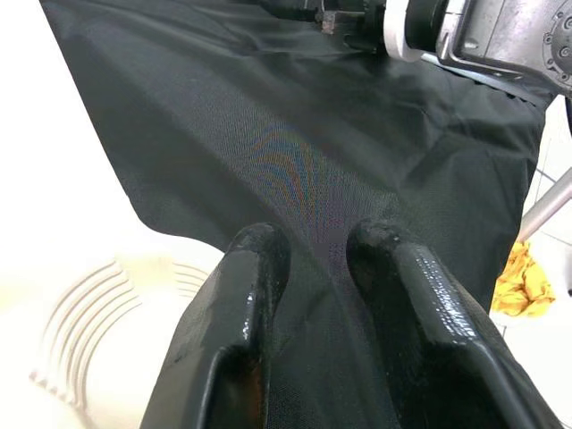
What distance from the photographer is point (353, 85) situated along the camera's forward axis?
22.3cm

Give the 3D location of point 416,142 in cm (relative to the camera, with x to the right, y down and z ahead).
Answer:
(7.2, -4.0, 20.4)

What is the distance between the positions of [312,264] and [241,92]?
0.356 ft

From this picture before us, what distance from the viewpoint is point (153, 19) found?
0.206m

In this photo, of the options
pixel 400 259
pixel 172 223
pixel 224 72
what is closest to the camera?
pixel 400 259

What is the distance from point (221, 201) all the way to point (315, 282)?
54 millimetres

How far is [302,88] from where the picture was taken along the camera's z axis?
0.687 feet

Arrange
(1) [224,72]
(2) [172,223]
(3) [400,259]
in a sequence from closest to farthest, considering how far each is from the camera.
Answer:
(3) [400,259]
(2) [172,223]
(1) [224,72]

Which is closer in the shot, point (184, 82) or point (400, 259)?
point (400, 259)

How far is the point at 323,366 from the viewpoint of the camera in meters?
0.107

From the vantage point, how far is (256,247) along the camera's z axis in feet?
0.260

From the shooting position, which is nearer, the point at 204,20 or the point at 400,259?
the point at 400,259

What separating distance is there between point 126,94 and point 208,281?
144 mm

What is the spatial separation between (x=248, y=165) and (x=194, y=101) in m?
0.052

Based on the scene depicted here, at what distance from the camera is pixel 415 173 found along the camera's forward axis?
0.186m

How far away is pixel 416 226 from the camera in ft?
0.526

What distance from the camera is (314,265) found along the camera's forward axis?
0.132 metres

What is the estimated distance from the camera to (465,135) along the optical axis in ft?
0.717

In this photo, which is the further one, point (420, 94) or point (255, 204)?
point (420, 94)

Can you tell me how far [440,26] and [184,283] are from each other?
173mm

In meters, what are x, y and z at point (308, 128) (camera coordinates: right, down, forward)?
(0.010, -0.044, 0.185)

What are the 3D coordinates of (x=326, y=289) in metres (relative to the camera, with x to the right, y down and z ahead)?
(0.013, 0.025, 0.122)

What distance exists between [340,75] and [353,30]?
26 millimetres
